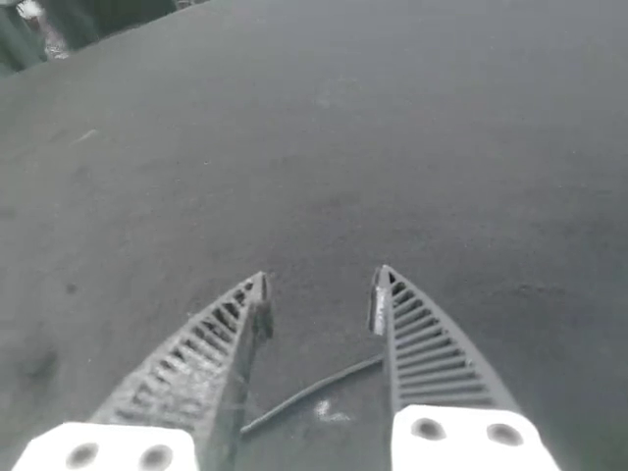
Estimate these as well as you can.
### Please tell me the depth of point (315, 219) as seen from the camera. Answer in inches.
9.2 inches

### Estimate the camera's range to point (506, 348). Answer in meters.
0.182 meters

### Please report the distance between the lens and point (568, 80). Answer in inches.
9.8 inches

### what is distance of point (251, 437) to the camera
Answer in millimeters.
182 millimeters

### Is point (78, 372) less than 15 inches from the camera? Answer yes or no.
Yes

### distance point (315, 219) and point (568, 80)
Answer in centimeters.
16.2 centimeters

